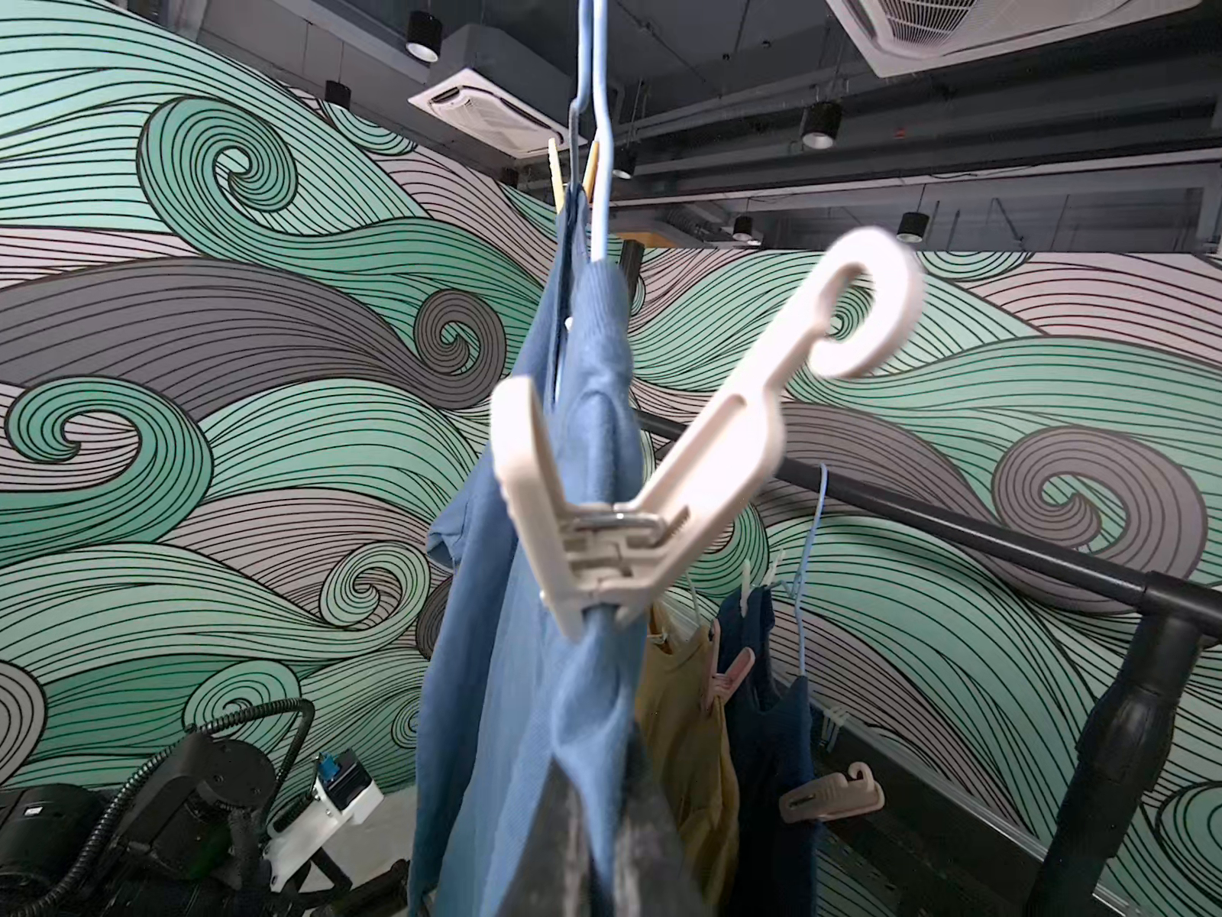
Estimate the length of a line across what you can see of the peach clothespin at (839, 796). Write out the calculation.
True span ≈ 5.8 cm
Endpoints: (784, 820), (875, 782)
Span in the image = √((875 − 784)² + (820 − 782)²) = 99 px
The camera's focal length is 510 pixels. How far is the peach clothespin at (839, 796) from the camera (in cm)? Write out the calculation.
Depth = focal length × true span ÷ span in the image = 510 × 5.8 ÷ 99 = 29.9 cm
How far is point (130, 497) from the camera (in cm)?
56.2
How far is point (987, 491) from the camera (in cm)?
55.7
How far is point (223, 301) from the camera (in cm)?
57.5
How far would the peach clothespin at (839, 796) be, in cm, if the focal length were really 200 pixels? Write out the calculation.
Depth = focal length × true span ÷ span in the image = 200 × 5.8 ÷ 99 = 11.7 cm
